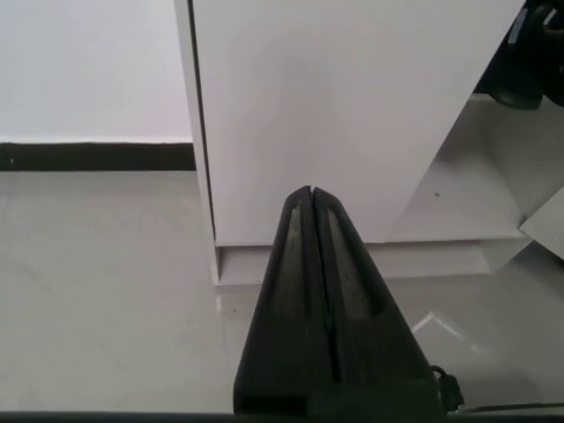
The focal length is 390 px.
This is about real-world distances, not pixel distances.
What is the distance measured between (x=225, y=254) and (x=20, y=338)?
0.966 ft

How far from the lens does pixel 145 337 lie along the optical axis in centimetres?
52.2

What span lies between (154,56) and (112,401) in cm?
45.5

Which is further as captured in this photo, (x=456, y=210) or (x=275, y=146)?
(x=456, y=210)

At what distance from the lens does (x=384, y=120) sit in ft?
1.113

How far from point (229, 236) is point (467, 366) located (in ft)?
1.287

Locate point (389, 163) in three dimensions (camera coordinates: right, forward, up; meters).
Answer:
(0.108, 0.386, 0.048)

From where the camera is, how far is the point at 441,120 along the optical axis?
34.5 centimetres

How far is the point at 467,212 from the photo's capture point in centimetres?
55.2

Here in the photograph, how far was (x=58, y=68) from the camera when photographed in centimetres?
52.5

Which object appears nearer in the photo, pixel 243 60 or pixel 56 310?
pixel 243 60

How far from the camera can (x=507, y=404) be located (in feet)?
1.724

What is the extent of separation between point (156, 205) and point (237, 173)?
1.011ft

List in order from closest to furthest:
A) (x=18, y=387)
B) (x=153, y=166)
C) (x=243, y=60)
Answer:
(x=243, y=60) → (x=18, y=387) → (x=153, y=166)

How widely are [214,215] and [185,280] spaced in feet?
0.617

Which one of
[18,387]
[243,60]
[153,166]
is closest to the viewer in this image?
[243,60]

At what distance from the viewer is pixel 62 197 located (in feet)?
2.049

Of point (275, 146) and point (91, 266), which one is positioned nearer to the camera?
point (275, 146)

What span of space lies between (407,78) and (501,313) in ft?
1.540

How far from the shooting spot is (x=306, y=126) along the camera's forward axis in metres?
0.336

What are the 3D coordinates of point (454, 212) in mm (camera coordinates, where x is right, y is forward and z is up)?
(247, 550, -1)

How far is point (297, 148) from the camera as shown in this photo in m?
0.358

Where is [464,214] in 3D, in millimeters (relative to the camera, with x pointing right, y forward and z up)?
(263, 550, -4)
